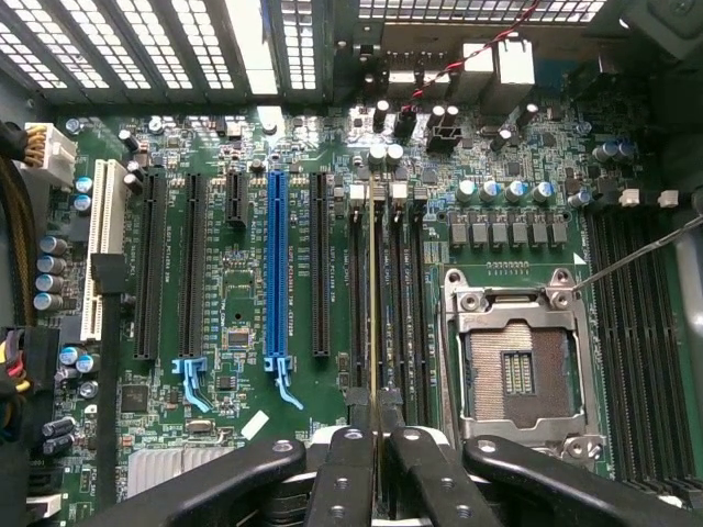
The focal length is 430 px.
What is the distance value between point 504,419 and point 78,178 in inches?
9.48

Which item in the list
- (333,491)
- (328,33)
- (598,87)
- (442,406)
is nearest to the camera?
(333,491)

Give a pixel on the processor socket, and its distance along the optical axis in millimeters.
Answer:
(516,374), 208 millimeters

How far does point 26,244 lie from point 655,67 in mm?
330

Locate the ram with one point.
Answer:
(374, 307)

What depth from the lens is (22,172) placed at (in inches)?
7.73

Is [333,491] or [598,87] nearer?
[333,491]

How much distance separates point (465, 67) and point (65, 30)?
175mm

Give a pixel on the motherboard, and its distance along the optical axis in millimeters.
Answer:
[242, 273], 213 millimeters

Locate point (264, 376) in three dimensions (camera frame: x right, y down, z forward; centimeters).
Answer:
(-4.1, 5.1, 20.5)

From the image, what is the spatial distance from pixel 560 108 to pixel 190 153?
201 mm

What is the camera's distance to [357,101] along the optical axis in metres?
0.232

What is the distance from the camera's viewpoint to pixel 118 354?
19.7 centimetres

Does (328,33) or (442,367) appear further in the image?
(442,367)

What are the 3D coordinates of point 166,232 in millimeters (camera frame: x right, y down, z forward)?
(-92, -18, 215)

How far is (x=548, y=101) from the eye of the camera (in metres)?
0.239

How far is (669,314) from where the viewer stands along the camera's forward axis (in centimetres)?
21.7

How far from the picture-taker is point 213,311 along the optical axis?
20.9 centimetres

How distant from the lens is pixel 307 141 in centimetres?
22.7

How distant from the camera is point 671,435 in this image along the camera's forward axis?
20.8 cm
